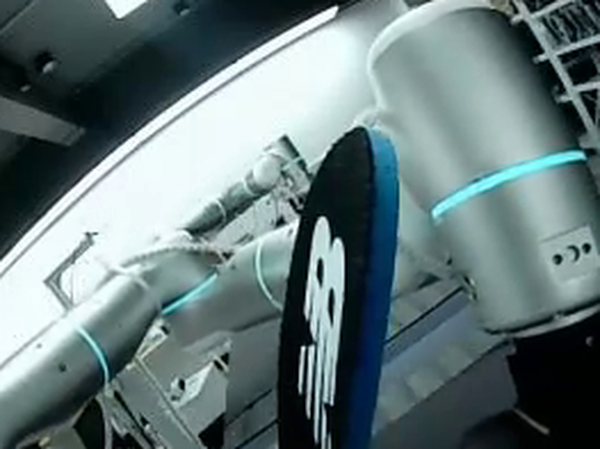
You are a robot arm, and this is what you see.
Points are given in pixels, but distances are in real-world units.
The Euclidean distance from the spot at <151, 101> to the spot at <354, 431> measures 487.0 centimetres.
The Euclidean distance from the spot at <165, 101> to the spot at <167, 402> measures 332.1 centimetres.
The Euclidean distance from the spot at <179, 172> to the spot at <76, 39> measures 165.9 centimetres.
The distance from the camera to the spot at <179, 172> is 455.1 centimetres.
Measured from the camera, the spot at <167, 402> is 204.4 centimetres away.
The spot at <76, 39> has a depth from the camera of 356.5 centimetres.
